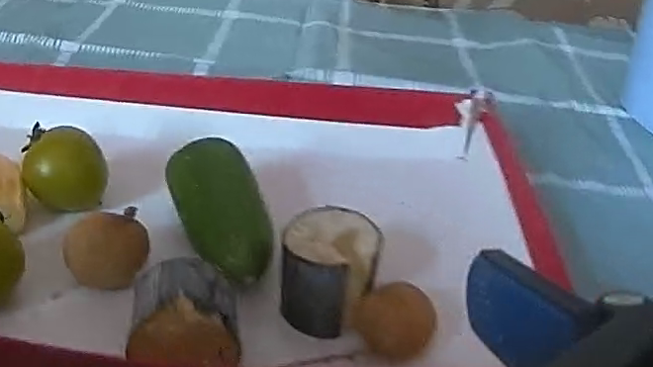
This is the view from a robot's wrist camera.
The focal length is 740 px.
Which side edge of the image is the small round brown fruit at x=106, y=245 not close to, left or right?
[A] right [B] left
A

A puck slides from the small round brown fruit at x=106, y=245 horizontally toward the right border of the image. Will it go over the image's central vertical line?
[A] yes [B] no
A

